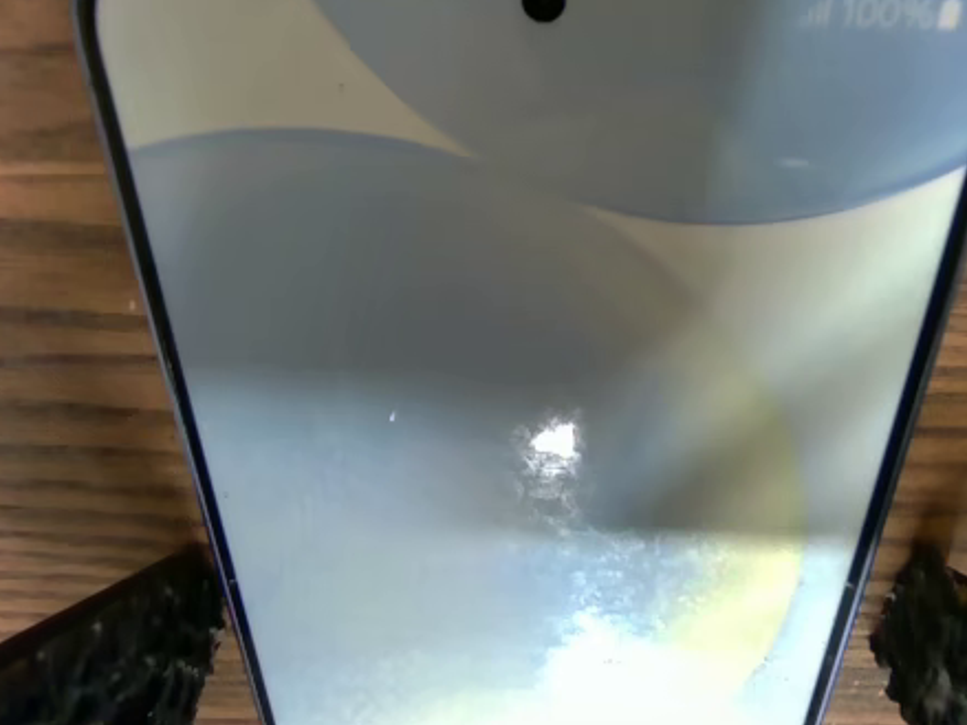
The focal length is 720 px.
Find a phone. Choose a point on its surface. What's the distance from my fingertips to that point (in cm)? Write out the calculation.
Where the fingertips would meet: pixel (555, 597), depth ≈ 9.5 cm
Phone: pixel (542, 388), depth ≈ 7.6 cm
Ahead = object depth − fingertip depth = 7.6 − 9.5 = -1.9 cm
Right of the fingertips ≈ -0.1 cm
Down from the fingertips ≈ -2.9 cm
Straight-line distance = √(ahead² + right² + down²) = √((-1.9)² + (-0.1)² + (-2.9)²) = 3.5 cm
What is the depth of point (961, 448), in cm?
8.4
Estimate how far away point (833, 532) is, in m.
0.09
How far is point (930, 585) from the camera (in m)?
0.09
